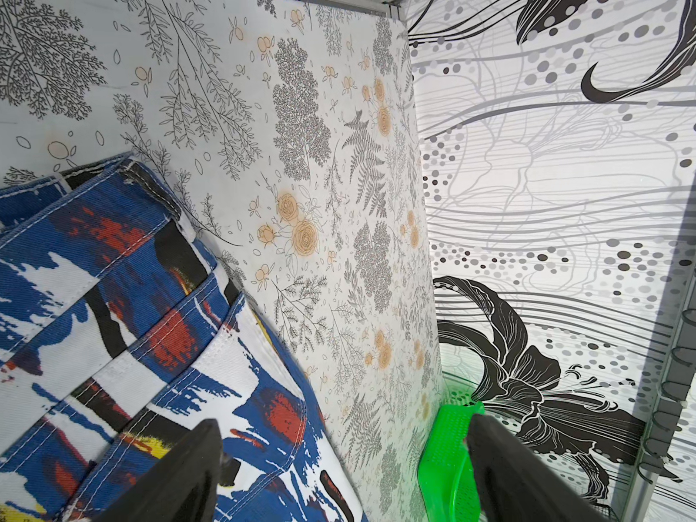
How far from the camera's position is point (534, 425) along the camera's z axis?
760 mm

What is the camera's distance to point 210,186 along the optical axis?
0.243 m

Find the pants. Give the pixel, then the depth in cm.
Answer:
(101,317), 16.9 cm

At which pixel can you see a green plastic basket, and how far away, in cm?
(449, 452), 68.7 cm

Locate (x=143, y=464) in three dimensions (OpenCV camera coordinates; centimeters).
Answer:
(-14.0, 13.0, 19.6)

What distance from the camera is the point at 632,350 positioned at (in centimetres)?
56.0

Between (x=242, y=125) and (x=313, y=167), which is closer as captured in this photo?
(x=242, y=125)

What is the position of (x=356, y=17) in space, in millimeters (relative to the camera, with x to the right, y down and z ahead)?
(11, -299, 386)

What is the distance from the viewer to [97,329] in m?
0.167

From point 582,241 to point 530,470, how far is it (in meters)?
0.590

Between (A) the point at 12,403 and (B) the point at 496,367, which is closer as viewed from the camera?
(A) the point at 12,403

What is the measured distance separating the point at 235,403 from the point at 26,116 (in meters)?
0.219

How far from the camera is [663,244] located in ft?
1.533

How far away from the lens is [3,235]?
14.9 centimetres

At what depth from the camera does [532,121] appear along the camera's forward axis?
0.487 metres

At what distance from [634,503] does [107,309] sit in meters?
1.070

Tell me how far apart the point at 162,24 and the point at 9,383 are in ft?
0.746

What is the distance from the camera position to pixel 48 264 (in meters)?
0.149

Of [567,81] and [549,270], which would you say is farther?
[549,270]
